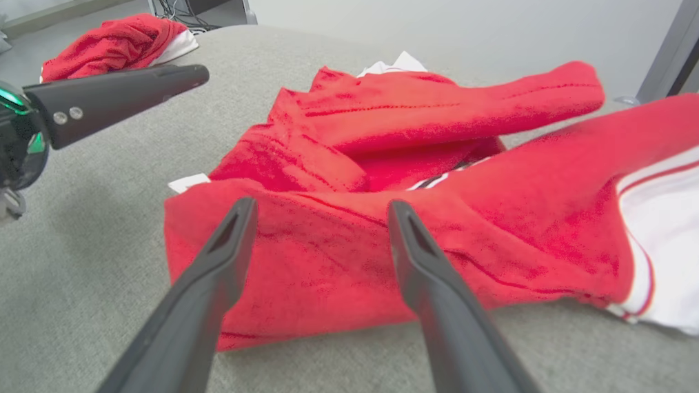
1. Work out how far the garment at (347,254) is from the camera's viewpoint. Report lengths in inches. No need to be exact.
5 inches.
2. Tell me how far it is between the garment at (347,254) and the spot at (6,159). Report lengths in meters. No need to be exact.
0.13 meters.
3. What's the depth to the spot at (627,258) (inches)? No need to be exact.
5 inches.
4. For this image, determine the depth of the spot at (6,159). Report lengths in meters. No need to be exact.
0.11 meters.
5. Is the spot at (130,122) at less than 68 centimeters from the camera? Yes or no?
Yes.
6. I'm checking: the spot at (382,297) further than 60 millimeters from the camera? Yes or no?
Yes.
